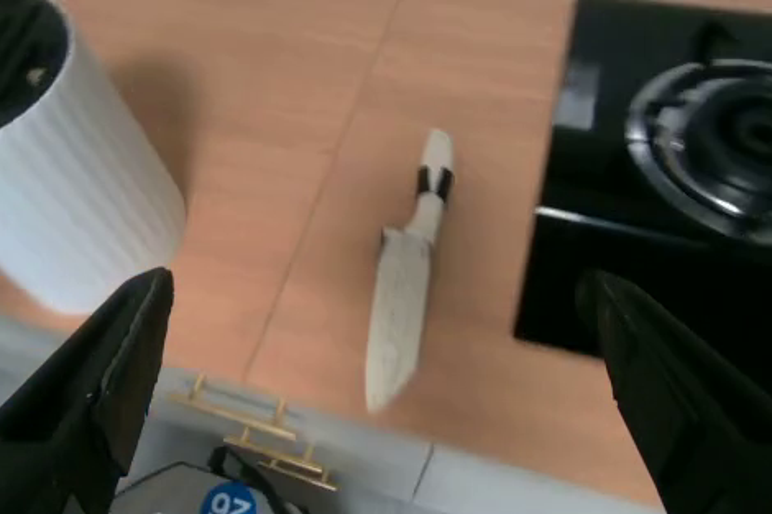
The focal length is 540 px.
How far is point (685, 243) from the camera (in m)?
0.457
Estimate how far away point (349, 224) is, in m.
0.492
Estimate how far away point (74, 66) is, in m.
0.321
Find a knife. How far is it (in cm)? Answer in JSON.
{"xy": [403, 304], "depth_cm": 44.4}
